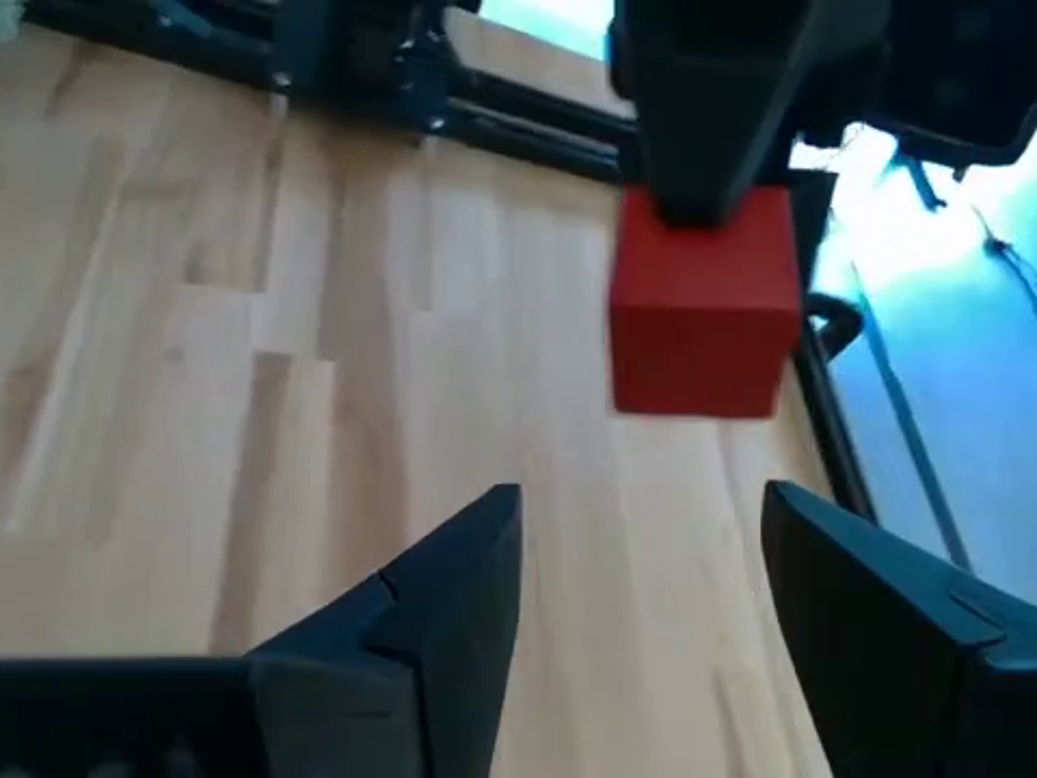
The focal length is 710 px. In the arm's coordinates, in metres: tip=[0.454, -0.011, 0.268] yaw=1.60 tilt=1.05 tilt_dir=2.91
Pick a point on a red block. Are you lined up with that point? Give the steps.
Red block: at (703, 288)
Spot straight below the gripper: (358, 768)
Error right in the picture ≈ 0.002 m
Error up in the picture ≈ 0.033 m
Picture right, in the arm's axes = (cos(yaw), sin(yaw)) = (cos(1.60), sin(1.60)) = (-0.029, 1.000)
Picture up, in the arm's axes = (-sin(yaw), cos(yaw)) = (-1.000, -0.029)
Move = error right · picture right + error up · picture up = 0.002 · (-0.029, 1.000) + 0.033 · (-1.000, -0.029) = (-0.033, 0.001) m
New position = tip + move = (0.454, -0.011) + (-0.033, 0.001) = (0.421, -0.010) m
Length of the move = √((-0.033)² + 0.001²) = 0.033 m
Lined up (within 0.02 m)? 0.033 ≥ 0.02, so no
